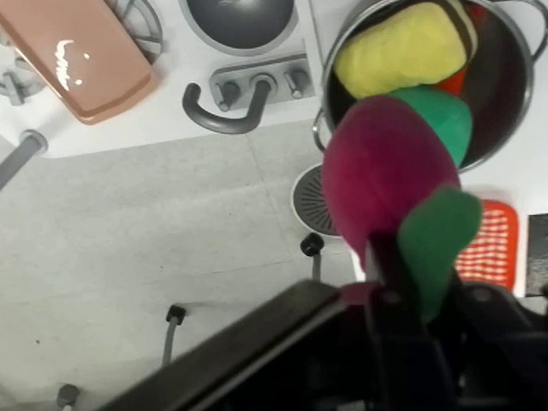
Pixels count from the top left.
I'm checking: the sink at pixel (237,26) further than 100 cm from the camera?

nope

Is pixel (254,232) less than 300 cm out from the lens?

yep

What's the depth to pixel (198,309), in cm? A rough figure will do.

approx. 170 cm

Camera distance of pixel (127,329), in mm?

approx. 1793 mm

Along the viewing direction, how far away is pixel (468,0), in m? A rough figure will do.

approx. 0.32 m

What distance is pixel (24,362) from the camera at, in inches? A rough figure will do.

approx. 77 in

